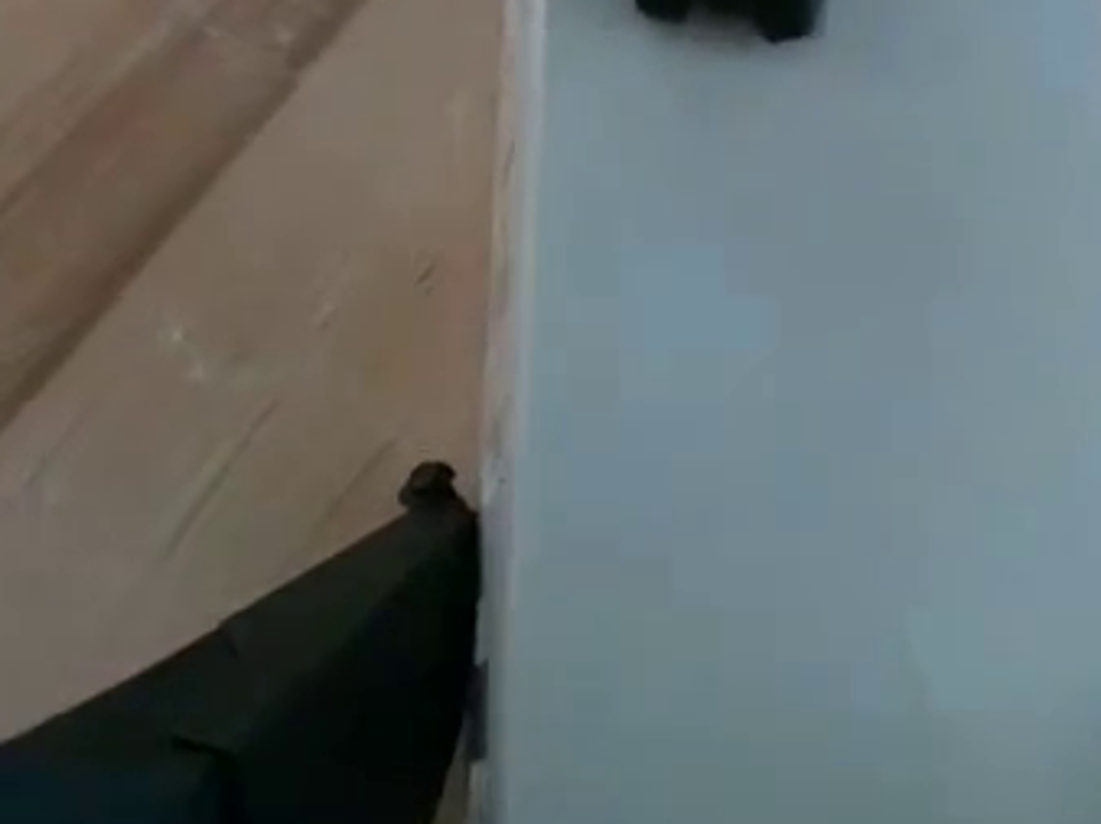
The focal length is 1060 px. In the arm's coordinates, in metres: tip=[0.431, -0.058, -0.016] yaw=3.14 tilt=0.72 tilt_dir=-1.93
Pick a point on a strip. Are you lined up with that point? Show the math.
Strip: pixel (835, 428)
Spot straight below the gripper: (777, 556)
Error right in the image ≈ -0.010 m, after correcting for the viewing angle (in raw pixels, the point is right of the landing spot)
Error up in the image ≈ 0.004 m
Image right, in the arm's axes = (cos(yaw), sin(yaw)) = (cos(3.14), sin(3.14)) = (-1.000, 0.002)
Image up, in the arm's axes = (-sin(yaw), cos(yaw)) = (-0.002, -1.000)
Move = error right · image right + error up · image up = -0.010 · (-1.000, 0.002) + 0.004 · (-0.002, -1.000) = (0.010, -0.004) m
Goal = tip + move = (0.431, -0.058) + (0.010, -0.004) = (0.441, -0.062) m
Length of the move = √(0.010² + (-0.004)²) = 0.011 m
Lined up (within 0.02 m)? 0.011 < 0.02, so yes
